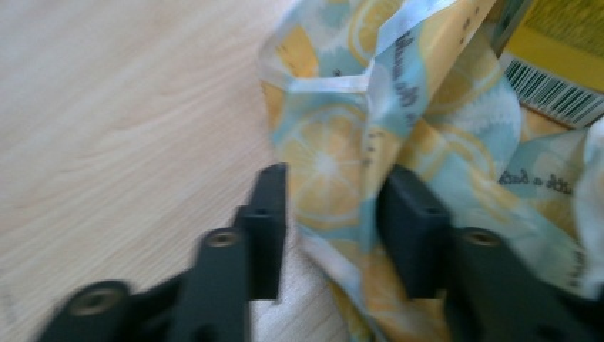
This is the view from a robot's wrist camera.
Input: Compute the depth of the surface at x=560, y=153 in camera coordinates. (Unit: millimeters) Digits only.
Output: 116
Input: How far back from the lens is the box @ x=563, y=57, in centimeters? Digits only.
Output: 10.2
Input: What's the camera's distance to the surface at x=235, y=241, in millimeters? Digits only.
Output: 69
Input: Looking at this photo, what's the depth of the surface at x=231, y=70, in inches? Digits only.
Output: 6.5
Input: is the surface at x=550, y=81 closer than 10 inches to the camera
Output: Yes.
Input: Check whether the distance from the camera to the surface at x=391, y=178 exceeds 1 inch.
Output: Yes.
